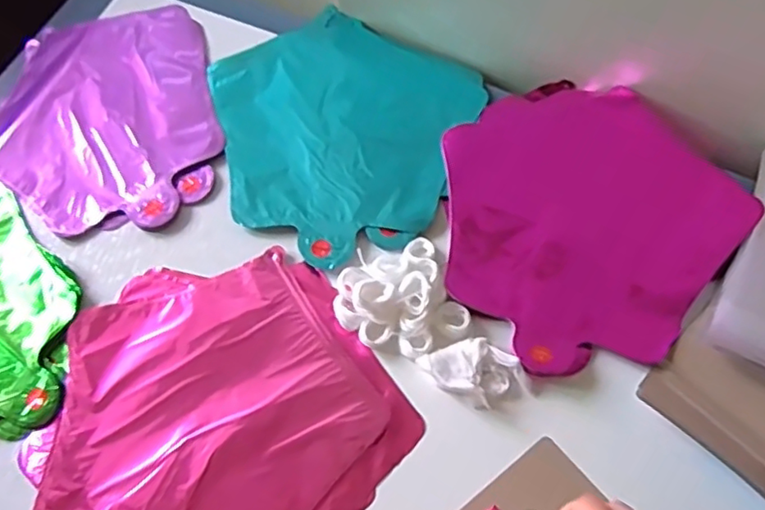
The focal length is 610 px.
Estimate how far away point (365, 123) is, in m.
0.52
